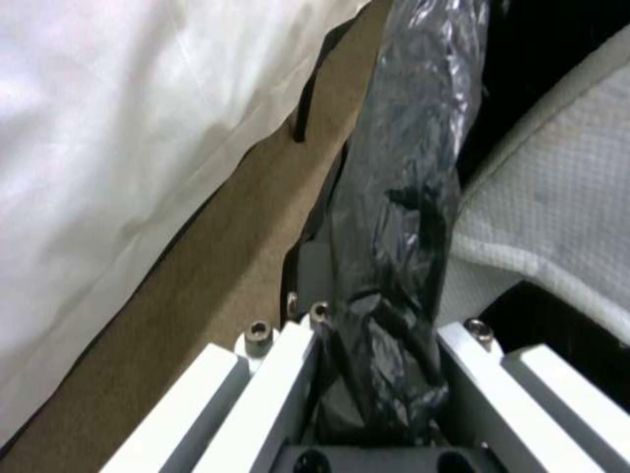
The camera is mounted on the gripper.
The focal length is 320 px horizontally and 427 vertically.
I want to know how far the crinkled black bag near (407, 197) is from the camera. 0.074 meters.
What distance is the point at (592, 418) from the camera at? 0.063 meters.
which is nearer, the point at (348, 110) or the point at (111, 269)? The point at (111, 269).
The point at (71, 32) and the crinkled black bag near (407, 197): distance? 0.115 meters.
